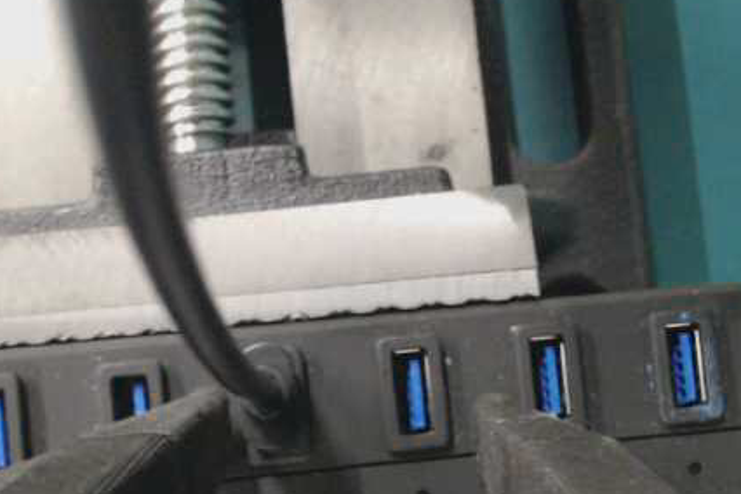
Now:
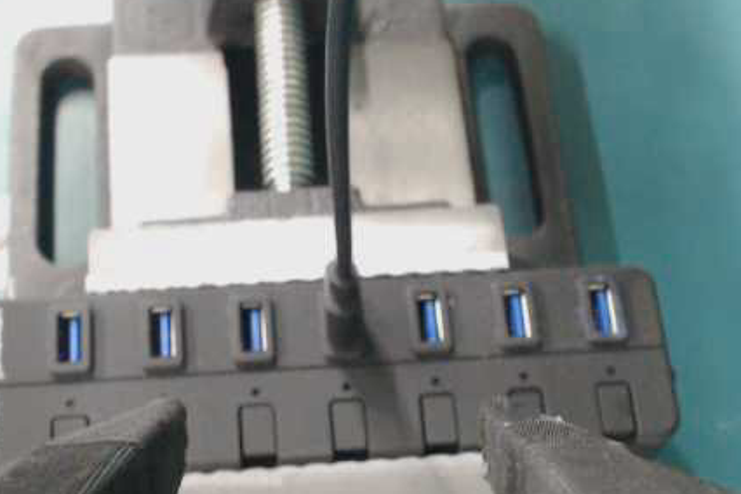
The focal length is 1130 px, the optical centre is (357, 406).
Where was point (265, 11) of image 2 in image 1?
out of view
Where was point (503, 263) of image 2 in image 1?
[532, 287]
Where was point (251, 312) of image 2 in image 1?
[132, 385]
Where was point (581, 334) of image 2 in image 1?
[651, 409]
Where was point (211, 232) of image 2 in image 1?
[65, 243]
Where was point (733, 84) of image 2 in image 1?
out of view
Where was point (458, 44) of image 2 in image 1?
out of view
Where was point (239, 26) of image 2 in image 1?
out of view
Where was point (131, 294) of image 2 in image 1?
out of view
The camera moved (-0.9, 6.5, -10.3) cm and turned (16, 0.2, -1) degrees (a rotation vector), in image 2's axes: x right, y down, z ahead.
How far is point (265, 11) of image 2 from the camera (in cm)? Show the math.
Match in image 1: out of view, so can't triangulate
Depth by eye ~ 30.8 cm
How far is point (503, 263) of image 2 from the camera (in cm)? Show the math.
Match in image 1: (532, 287)
Lens distortion: small
With the camera's turn undone = (532, 287) rotated by (-16, -0.2, 1) degrees = (529, 608)
Disparity in y = 608 - 263 = 345 px
Pixels from centre = 608 - 406 = 202 px
Depth = (focal length * move down - pixels from centre * move ahead) / disparity = (1130 * 6.5 - 202 * (-10.3)) / 345 = (7345 - (-2080.6)) / 345 = 9425.6 / 345 = 27.3 cm
